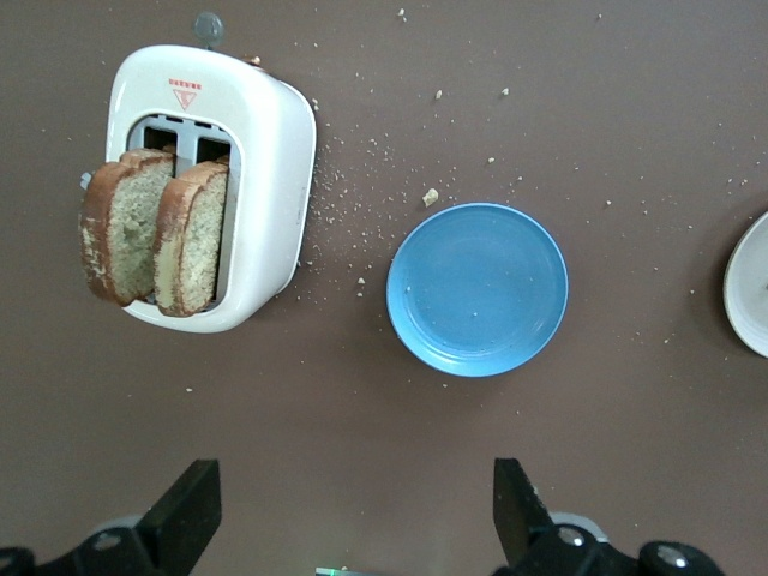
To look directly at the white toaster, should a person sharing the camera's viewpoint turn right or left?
left
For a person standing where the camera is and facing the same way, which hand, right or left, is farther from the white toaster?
right
